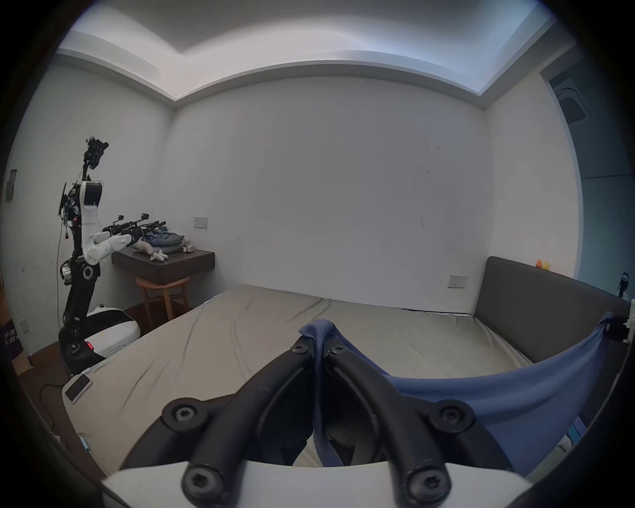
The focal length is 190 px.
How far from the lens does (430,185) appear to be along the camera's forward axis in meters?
1.139

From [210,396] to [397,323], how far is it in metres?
1.044

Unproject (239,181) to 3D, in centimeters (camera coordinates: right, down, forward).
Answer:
(-62.3, -58.2, 134.7)

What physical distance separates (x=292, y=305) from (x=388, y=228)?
0.834 meters

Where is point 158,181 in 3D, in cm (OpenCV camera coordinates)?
(-175.6, -81.5, 148.6)

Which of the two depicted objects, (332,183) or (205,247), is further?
(205,247)

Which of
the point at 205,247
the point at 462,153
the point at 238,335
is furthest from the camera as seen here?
the point at 205,247

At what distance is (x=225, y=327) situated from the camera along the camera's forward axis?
0.828 m

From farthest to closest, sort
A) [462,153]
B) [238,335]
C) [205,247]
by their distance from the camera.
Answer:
[205,247], [462,153], [238,335]

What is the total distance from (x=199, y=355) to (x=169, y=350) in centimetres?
14.2

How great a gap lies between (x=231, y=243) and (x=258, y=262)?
0.285 metres

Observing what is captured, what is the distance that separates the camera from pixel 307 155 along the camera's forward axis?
1244 mm

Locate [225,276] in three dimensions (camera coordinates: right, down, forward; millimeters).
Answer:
(-790, 187, 1487)

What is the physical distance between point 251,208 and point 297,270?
0.591 meters

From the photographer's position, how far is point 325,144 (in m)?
1.214

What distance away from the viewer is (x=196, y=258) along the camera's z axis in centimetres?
126.3

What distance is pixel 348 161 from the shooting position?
1.210 m

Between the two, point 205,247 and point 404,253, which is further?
point 205,247

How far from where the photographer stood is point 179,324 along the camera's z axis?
0.745 metres

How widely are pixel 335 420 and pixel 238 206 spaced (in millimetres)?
1525

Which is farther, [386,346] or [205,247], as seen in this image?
[205,247]

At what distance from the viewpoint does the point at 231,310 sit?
1.014m

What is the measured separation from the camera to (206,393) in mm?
428
